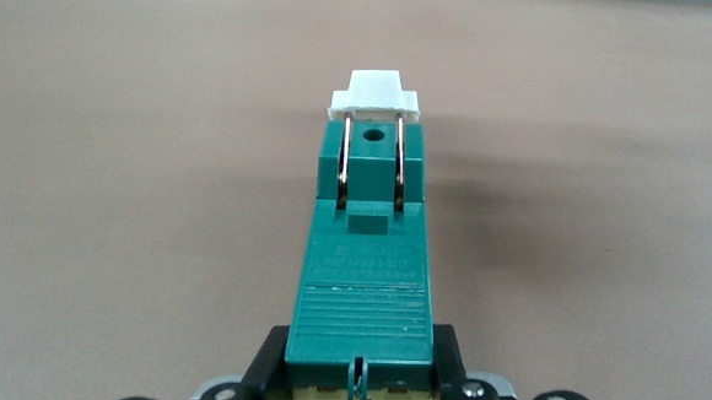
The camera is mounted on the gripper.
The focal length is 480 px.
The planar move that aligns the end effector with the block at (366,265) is 0 cm to the right and 3 cm up.
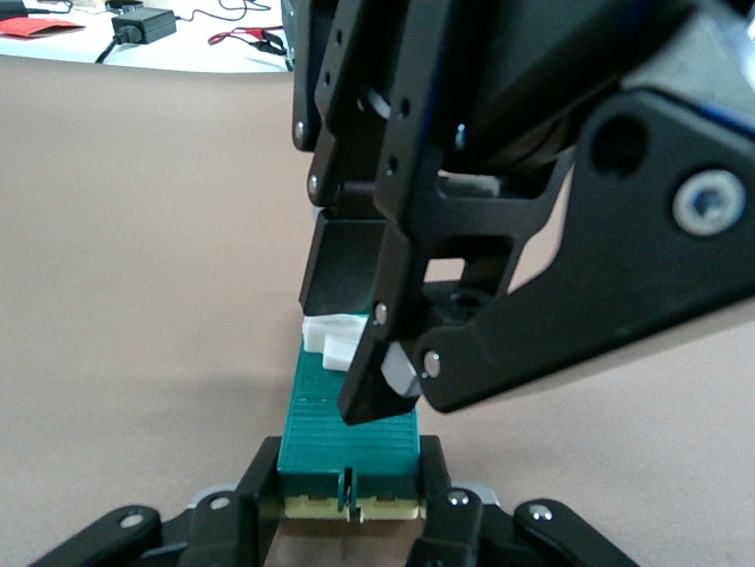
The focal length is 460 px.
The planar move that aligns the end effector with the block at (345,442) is 0 cm to the left and 2 cm up.
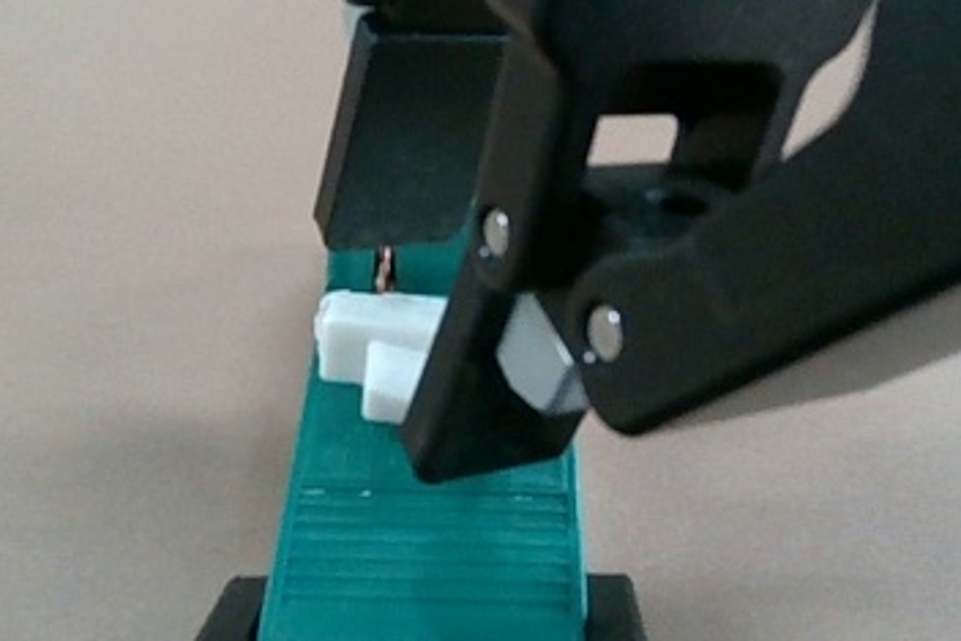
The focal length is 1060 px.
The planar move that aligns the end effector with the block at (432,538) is 0 cm to the right and 2 cm up.
